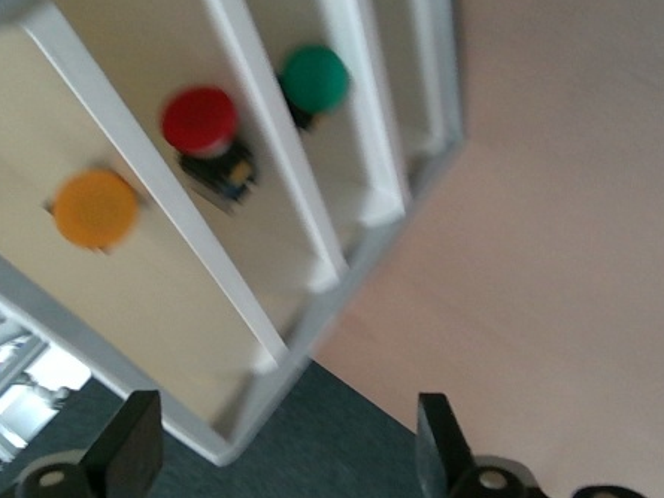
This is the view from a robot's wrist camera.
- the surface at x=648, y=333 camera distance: 50.0 cm
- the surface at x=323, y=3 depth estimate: 29.5 cm
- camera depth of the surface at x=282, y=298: 39.0 cm
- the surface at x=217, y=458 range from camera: 33.5 cm
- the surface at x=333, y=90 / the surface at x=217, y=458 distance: 22.0 cm
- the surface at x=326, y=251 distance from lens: 36.0 cm
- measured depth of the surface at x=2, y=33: 18.0 cm
